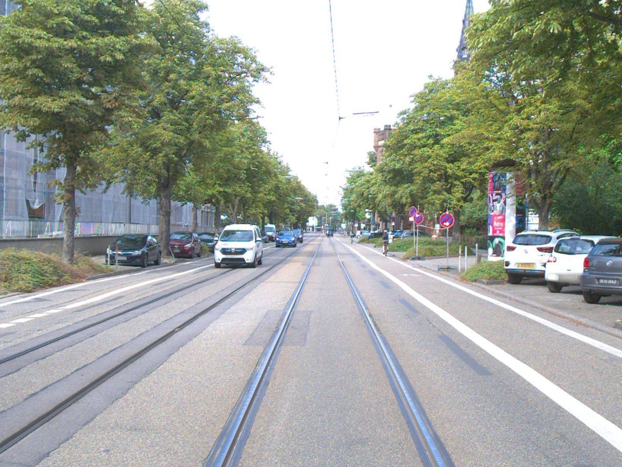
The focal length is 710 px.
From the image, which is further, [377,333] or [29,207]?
[29,207]

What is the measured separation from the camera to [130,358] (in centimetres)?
853

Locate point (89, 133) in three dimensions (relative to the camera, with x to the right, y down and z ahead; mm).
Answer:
(-7368, -3193, 23954)

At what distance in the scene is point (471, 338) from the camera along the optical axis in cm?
1029

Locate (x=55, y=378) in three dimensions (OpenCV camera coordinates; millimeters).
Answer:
(-2648, 1428, 7473)

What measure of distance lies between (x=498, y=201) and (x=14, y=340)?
74.2 ft

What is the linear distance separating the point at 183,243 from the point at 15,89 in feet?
63.6

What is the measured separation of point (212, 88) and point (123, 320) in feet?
80.7

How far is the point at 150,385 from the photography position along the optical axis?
278 inches

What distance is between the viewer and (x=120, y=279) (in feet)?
75.7

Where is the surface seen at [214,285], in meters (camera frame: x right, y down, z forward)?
(-2.65, 1.37, 19.74)

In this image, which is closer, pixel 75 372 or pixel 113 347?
pixel 75 372

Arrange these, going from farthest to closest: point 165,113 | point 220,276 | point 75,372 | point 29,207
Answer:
point 29,207, point 165,113, point 220,276, point 75,372

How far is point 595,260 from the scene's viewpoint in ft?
51.3

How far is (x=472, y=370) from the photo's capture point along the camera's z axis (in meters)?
7.89

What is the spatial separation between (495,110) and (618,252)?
40.4 feet

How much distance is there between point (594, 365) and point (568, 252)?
10.5m

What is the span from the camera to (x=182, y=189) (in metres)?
45.9

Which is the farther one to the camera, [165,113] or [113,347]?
[165,113]

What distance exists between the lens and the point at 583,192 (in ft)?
102

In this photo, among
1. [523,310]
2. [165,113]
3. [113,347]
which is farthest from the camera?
[165,113]

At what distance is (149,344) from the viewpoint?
9597 millimetres

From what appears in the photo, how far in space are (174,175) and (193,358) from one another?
98.4 ft
